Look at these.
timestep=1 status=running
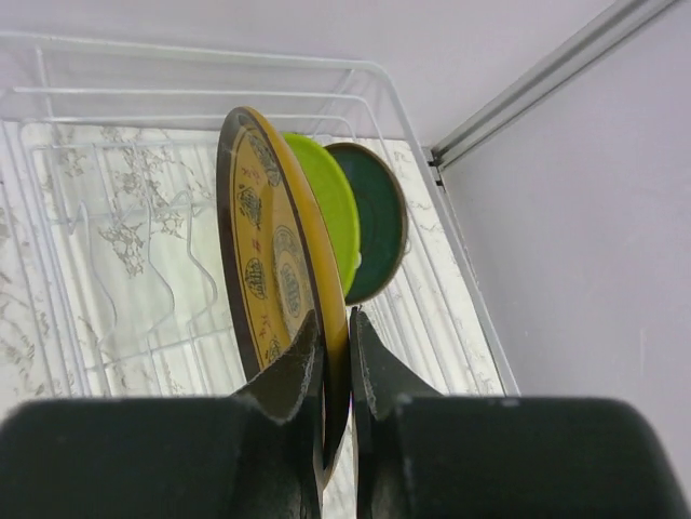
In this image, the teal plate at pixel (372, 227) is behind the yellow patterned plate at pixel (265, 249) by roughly 12.4 centimetres.
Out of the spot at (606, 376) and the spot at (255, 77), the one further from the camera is the spot at (606, 376).
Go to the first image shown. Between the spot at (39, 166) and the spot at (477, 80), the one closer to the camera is the spot at (39, 166).
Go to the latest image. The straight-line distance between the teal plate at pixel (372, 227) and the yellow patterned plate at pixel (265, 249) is 14.0 centimetres.
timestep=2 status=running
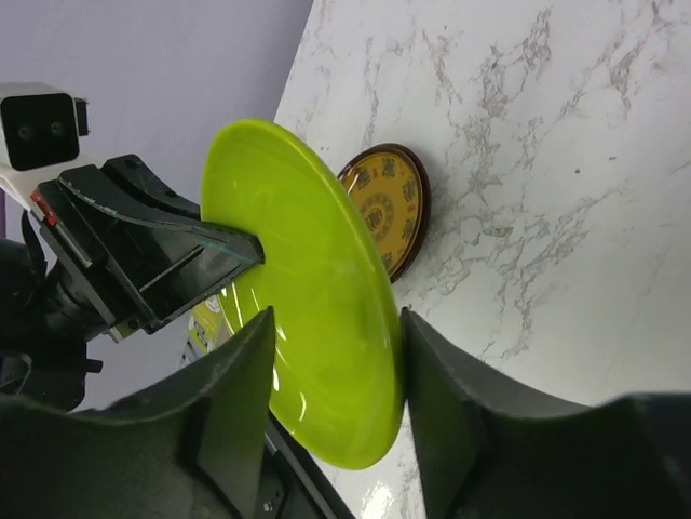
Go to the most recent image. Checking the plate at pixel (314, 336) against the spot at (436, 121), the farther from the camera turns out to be the spot at (436, 121).
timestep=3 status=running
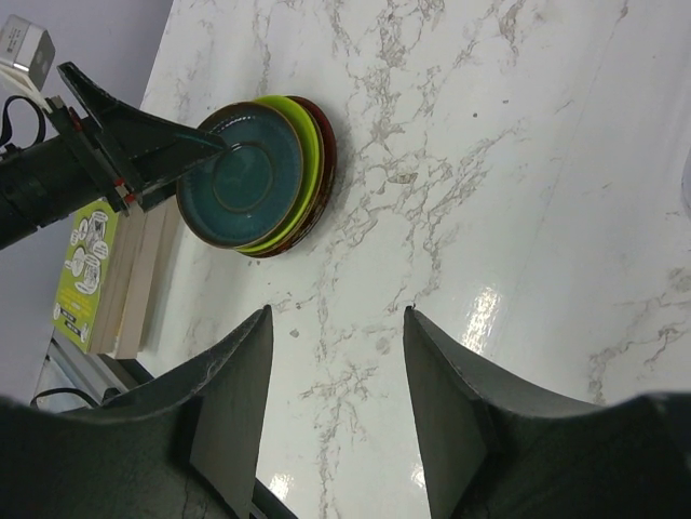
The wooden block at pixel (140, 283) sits 48.9 centimetres from the camera.
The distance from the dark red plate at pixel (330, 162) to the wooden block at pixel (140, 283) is 28.2 centimetres.
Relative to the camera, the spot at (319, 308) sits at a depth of 37.4 centimetres.
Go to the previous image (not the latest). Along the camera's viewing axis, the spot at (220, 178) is 20.2 centimetres out.
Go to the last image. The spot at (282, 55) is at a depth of 45.1 centimetres.
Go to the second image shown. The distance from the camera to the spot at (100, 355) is 72.3 centimetres.
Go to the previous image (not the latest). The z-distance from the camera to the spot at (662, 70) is 27.0 centimetres.
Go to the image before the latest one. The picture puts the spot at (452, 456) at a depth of 7.9 centimetres.
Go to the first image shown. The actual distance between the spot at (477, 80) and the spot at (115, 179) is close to 38.3 centimetres.
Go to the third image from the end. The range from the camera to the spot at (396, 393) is 7.8 centimetres.
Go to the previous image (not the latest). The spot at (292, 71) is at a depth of 67.8 centimetres.
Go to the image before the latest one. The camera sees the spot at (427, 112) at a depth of 42.6 centimetres.
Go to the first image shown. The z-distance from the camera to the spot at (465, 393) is 48.0 centimetres.
